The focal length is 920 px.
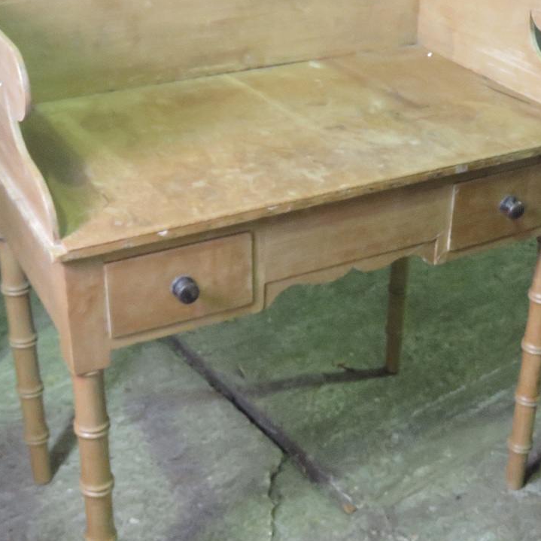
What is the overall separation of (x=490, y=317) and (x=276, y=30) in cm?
116

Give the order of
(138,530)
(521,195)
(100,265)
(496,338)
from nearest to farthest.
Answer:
(100,265) < (521,195) < (138,530) < (496,338)

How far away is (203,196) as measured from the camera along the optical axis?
135cm

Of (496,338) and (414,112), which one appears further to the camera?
(496,338)

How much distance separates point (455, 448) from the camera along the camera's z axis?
2.11m

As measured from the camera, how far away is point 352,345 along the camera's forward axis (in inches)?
97.5

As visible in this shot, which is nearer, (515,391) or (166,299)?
(166,299)

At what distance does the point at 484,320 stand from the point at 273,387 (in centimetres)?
69

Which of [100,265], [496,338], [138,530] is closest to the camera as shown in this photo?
[100,265]

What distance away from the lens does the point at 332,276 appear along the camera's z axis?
1503mm

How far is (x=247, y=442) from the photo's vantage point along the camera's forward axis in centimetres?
212

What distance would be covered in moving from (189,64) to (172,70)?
0.04 meters

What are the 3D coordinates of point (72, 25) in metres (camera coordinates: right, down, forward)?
(-0.35, -0.44, 1.64)

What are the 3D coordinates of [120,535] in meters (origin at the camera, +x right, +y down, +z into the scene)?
(-0.31, 0.54, 1.87)

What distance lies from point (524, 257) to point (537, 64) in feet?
4.44

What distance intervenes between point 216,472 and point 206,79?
855 millimetres

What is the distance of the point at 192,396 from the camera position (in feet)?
7.45

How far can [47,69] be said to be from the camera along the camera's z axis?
64.7 inches

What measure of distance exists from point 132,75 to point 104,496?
30.5 inches

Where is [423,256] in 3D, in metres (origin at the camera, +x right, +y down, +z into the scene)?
(0.27, -0.02, 1.58)

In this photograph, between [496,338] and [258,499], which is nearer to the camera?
[258,499]

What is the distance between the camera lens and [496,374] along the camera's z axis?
2.36 meters

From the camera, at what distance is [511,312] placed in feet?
8.65
